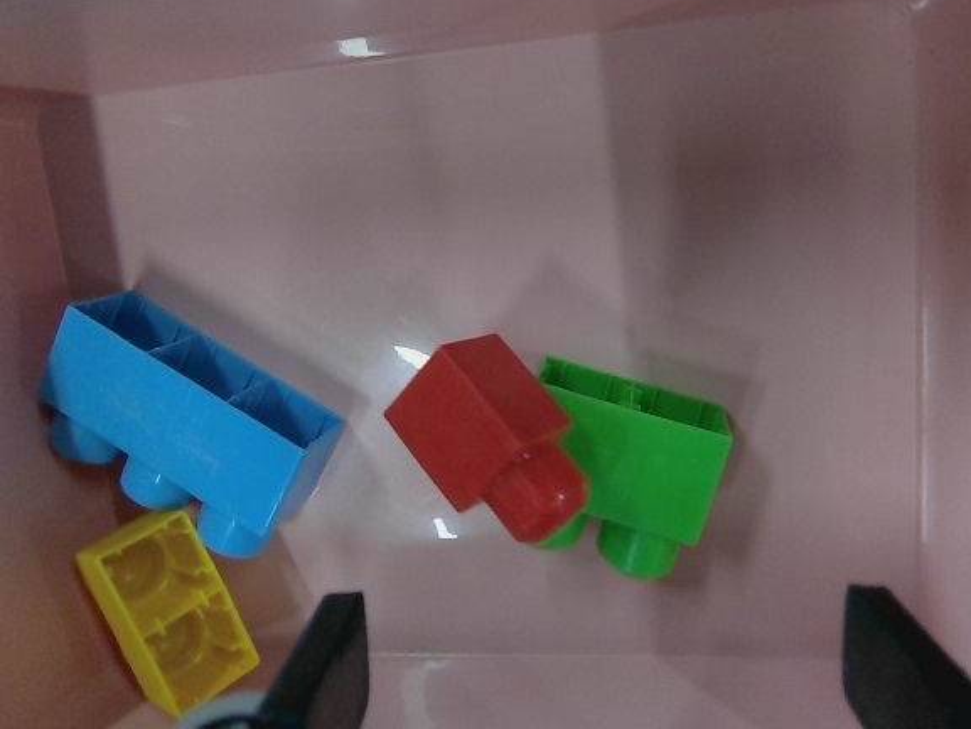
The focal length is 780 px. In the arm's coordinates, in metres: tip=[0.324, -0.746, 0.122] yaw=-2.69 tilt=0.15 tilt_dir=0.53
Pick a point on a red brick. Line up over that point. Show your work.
Red brick: at (489, 424)
Where the gripper would land: (623, 477)
Error right in the image ~ -0.032 m
Error up in the image ~ 0.026 m
Image right, in the arm's axes = (cos(yaw), sin(yaw)) = (cos(-2.69), sin(-2.69)) = (-0.900, -0.436)
Image up, in the arm's axes = (-sin(yaw), cos(yaw)) = (0.436, -0.900)
Move = error right * image right + error up * image up = -0.032 * (-0.900, -0.436) + 0.026 * (0.436, -0.900) = (0.040, -0.009) m
Goal = tip + move = (0.324, -0.746) + (0.040, -0.009) = (0.364, -0.755) m
Length of the move = sqrt(0.040**2 + (-0.009)**2) = 0.041 m
Lined up to begin with (within 0.02 m)? 0.041 >= 0.02, so no
